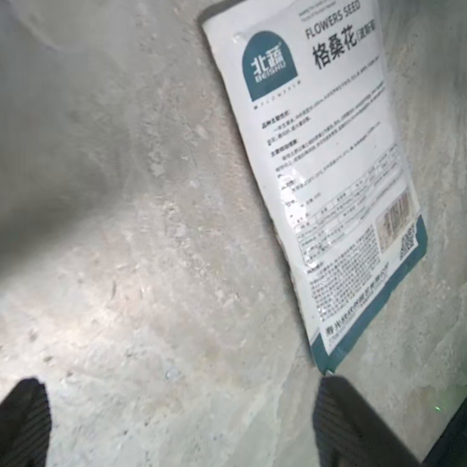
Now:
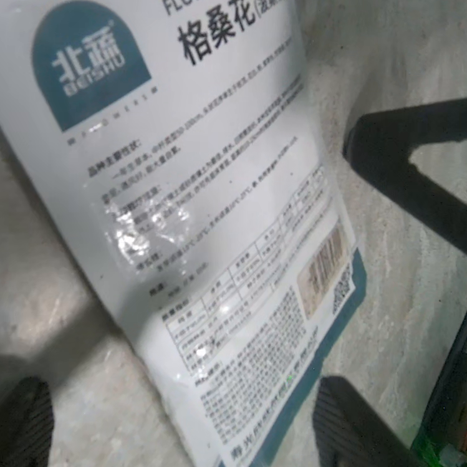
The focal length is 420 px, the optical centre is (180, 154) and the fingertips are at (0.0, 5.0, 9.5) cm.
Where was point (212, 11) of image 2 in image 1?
[332, 37]
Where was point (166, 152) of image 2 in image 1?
[302, 119]
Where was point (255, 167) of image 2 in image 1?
[352, 137]
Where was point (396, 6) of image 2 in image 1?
[459, 35]
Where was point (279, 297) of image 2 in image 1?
[363, 229]
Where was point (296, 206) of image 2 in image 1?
[377, 169]
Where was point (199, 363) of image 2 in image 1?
[311, 259]
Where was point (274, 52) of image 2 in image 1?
[367, 64]
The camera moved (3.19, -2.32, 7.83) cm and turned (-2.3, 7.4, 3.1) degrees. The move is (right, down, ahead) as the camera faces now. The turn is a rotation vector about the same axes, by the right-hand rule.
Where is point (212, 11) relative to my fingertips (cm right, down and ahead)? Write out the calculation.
Match in image 1: (332, 37)
Lens distortion: small
With the camera's turn undone = (332, 37) rotated by (2.3, -7.4, -3.1) degrees = (268, 17)
Shift in x = 268 − 212 = 56 px
Pixels from centre = 268 − 180 = 88 px
Depth = (focal length × move right − pixels from centre × move ahead) / shift = (420 × 3.19 − 88 × 7.83) / 56 = (1339.8 − 689.04) / 56 = 650.76 / 56 = 11.6 cm
Right of the camera ≈ 0.9 cm
Down from the camera ≈ -3.7 cm
From the fingertips = (right, down, depth) − fingertips = (0.9, -3.7, 11.6) − (0.0, 5.0, 9.5) = (0.9, -8.7, 2.1) cm
Between the fingers? no
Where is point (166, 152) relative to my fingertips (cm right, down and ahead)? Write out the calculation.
Match in image 1: (302, 119)
Lens distortion: small
With the camera's turn undone = (302, 119) rotated by (2.3, -7.4, -3.1) degrees = (243, 98)
Shift in x = 243 − 166 = 77 px
Pixels from centre = 243 − 180 = 63 px
Depth = (focal length × move right − pixels from centre × move ahead) / shift = (420 × 3.19 − 63 × 7.83) / 77 = (1339.8 − 493.29) / 77 = 846.51 / 77 = 11.0 cm
Right of the camera = (x − centre x) × depth / focal length = (166 − 180) × 11.0 / 420 = -0.4 cm
Down from the camera = (y − centre y) × depth / focal length = (152 − 154) × 11.0 / 420 = -0.1 cm
From the fingertips = (right, down, depth) − fingertips = (-0.4, -0.1, 11.0) − (0.0, 5.0, 9.5) = (-0.4, -5.1, 1.5) cm
Between the fingers? no
